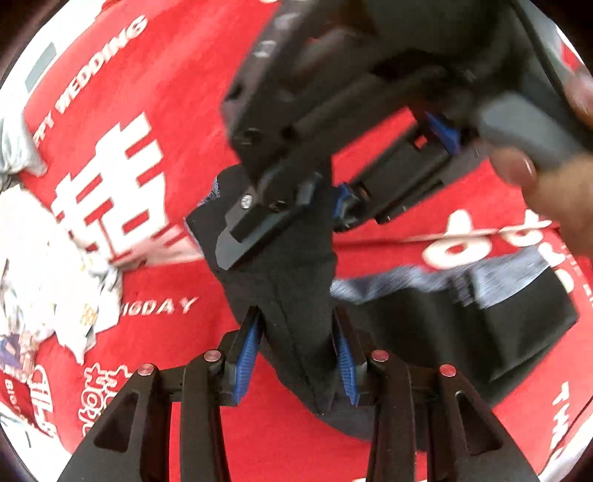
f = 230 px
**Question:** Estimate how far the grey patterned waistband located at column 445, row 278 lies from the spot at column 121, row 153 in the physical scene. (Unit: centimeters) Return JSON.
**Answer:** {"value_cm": 49.0}

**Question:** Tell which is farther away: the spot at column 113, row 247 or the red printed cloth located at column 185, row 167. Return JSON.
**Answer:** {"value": "spot at column 113, row 247"}

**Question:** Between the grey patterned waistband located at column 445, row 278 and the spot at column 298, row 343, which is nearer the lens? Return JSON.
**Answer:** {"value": "spot at column 298, row 343"}

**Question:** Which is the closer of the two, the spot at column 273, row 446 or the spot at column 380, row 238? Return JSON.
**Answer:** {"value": "spot at column 273, row 446"}

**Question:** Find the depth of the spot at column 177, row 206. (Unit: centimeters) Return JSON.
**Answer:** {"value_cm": 29.3}

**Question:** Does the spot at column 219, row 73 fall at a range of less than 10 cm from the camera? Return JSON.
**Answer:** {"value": false}

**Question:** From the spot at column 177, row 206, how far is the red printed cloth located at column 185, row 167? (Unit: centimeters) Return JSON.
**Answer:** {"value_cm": 6.2}

